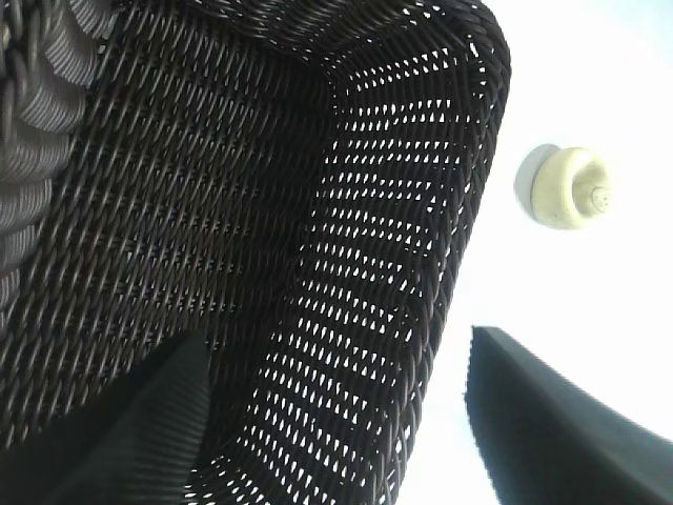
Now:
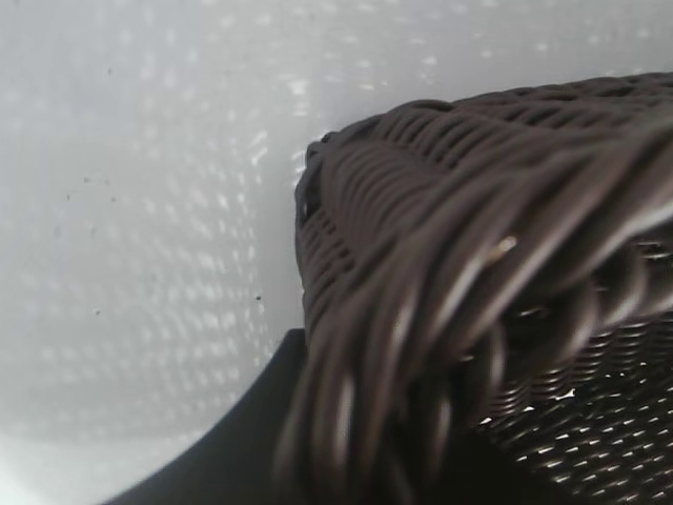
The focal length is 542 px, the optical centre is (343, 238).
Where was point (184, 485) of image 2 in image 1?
on the gripper
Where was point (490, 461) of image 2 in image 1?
on the gripper
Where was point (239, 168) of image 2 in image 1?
out of view
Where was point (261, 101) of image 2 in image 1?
out of view
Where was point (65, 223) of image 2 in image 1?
out of view
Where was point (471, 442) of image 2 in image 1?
on the gripper
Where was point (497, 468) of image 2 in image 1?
on the gripper
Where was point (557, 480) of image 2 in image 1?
on the gripper
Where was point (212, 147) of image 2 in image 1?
out of view
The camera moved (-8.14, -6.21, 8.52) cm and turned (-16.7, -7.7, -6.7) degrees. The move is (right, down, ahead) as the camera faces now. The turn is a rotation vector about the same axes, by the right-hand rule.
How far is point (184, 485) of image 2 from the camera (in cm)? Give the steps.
Match in image 1: it moves with the camera, so can't triangulate
Depth ≈ 6.0 cm
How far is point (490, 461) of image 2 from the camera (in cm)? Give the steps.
Match in image 1: it moves with the camera, so can't triangulate
Depth ≈ 7.1 cm
